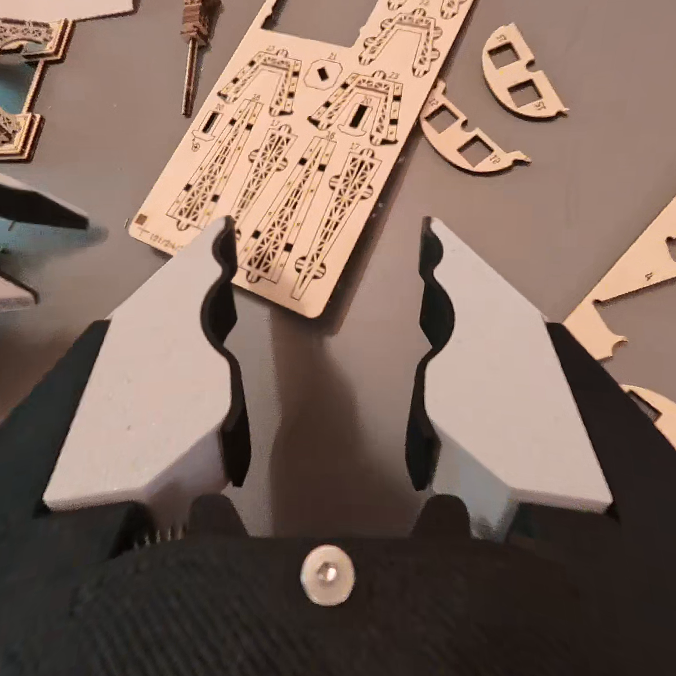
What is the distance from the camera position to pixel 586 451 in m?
0.071

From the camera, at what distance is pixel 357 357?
162 millimetres

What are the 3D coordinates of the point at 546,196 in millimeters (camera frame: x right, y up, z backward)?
(72, 50, -151)

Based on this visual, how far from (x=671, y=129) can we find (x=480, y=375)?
0.131m

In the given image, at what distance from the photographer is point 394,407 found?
15.7cm

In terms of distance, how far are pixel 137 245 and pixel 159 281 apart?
0.346ft

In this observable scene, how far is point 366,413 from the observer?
159mm

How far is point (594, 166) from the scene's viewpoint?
14.9cm

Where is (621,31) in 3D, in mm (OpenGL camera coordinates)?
(104, 113, -150)

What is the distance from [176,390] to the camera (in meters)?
0.078

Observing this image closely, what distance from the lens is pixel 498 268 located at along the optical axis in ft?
0.502

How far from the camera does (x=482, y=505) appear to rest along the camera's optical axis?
2.84 inches

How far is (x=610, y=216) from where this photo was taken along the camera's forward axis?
14.6cm

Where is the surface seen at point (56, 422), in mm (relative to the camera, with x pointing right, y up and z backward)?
(-44, -12, -73)
